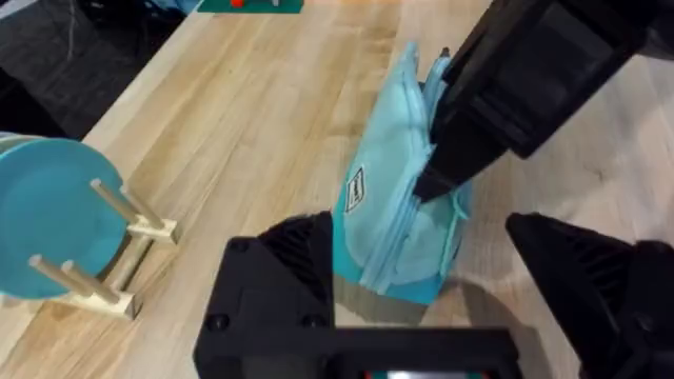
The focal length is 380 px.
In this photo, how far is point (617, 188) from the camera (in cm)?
33.1

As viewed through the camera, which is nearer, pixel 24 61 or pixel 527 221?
pixel 527 221

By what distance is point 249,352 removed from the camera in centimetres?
12.7

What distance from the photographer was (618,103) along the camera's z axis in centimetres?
39.3

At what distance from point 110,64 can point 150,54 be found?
0.689 feet

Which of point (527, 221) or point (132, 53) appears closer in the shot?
point (527, 221)

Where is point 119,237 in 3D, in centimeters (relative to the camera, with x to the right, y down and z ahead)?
(-18.3, 3.7, 32.7)

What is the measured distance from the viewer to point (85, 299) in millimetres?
291

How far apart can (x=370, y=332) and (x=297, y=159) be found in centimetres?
27.9

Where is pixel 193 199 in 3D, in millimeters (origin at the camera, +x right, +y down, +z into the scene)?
(-134, 6, 364)

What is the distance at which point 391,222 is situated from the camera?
0.198 metres

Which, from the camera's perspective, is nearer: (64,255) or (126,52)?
(64,255)

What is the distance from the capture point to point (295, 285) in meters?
0.153

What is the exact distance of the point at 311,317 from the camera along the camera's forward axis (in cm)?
14.0

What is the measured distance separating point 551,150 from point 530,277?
0.140 metres

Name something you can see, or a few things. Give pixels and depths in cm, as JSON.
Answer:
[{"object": "wooden stand", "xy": [98, 297], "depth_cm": 28.9}]

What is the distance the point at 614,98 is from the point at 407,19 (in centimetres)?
26.5

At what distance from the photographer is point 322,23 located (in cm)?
52.9
